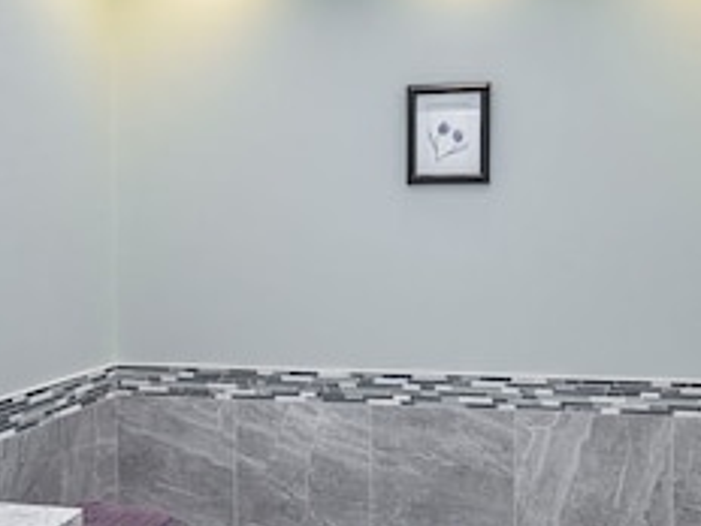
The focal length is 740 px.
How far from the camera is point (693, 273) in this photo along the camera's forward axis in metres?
2.29

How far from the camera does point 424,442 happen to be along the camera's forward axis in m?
2.44

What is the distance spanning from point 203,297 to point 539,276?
45.0 inches

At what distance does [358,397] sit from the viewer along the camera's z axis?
2484mm

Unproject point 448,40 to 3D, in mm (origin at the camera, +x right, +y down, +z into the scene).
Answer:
(324, -728, 2396)

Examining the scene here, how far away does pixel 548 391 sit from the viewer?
2.37 meters

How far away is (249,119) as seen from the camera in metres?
2.53

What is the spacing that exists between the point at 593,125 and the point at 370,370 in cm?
107

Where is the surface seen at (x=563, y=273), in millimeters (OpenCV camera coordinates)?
(684, 31, 2359)

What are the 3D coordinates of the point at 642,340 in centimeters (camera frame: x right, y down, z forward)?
(92, 24, 232)

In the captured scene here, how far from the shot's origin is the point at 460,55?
2389 millimetres

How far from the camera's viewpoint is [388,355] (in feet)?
8.10

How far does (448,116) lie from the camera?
2383mm

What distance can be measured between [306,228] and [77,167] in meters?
0.77

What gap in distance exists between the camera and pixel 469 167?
2.37 meters

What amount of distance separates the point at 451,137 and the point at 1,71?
134 cm

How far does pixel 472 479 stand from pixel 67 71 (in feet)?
6.04

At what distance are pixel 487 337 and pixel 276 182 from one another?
87 centimetres
